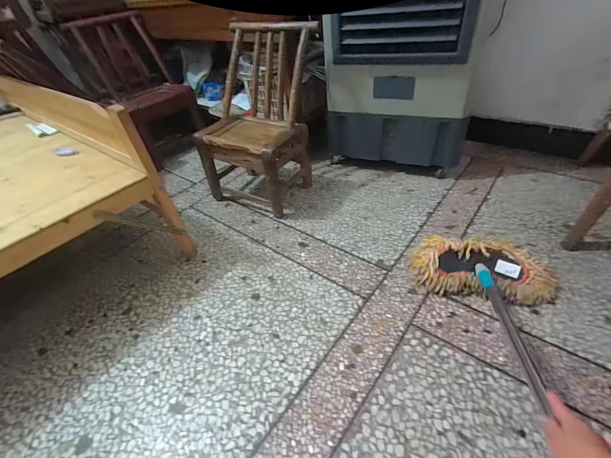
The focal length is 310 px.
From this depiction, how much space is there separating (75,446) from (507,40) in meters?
2.04

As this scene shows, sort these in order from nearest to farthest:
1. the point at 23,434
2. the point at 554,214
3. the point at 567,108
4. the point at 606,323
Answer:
the point at 23,434
the point at 606,323
the point at 554,214
the point at 567,108

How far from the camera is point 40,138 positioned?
1.28 m

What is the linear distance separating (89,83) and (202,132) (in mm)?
945

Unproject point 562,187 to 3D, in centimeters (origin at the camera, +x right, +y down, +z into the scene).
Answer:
(101.9, -16.3, 122.6)

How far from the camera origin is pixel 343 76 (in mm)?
1234

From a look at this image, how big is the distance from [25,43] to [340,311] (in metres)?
2.07

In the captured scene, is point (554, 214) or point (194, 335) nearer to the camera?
point (194, 335)

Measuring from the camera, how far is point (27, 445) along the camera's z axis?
708 millimetres

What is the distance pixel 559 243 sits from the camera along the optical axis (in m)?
1.01

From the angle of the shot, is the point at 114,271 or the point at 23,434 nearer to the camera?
the point at 23,434

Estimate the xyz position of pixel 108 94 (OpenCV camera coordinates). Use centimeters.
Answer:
(-110.0, -75.4, 173.0)

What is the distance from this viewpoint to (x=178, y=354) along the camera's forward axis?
0.84m

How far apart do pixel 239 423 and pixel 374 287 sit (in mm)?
515

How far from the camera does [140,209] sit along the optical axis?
4.500ft

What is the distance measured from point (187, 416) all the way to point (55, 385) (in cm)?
39.3

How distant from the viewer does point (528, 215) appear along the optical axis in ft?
3.75

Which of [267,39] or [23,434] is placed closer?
[23,434]

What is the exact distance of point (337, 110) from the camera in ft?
4.31

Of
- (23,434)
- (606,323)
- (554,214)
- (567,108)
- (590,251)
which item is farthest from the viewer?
(567,108)

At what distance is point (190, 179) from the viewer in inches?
63.10

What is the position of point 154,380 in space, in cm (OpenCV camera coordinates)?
(-38.5, 38.7, 79.0)

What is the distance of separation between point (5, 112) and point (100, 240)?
1.10 m
